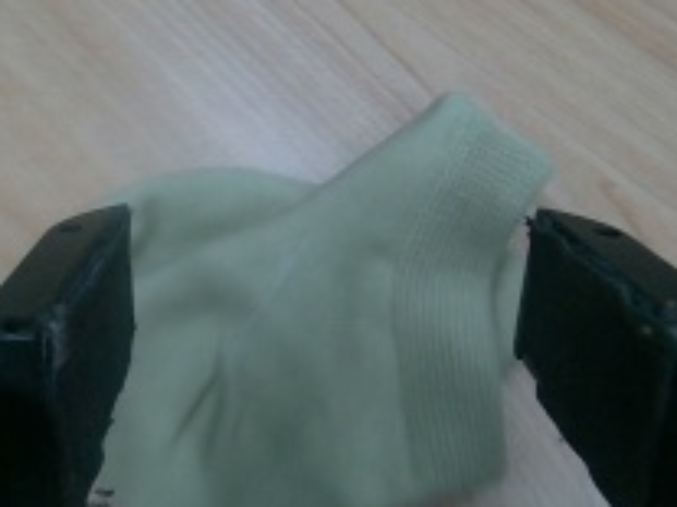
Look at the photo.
Checking: how far is the spot at [295, 492] from my camera right now?
4.7 inches.
What distance separates the crumpled pale green sock near [335, 377] from the camera?
5.0 inches.
what is distance of the spot at [135, 53] to the camera
6.5 inches.
Please report the distance between the lens and the spot at [541, 224].
3.9 inches.
Is it the case that the spot at [253, 174] lies farther from the camera than the spot at [243, 453]?
Yep.
Please determine how far apart the crumpled pale green sock near [335, 377] and the spot at [243, 453] are.
0.8 inches.
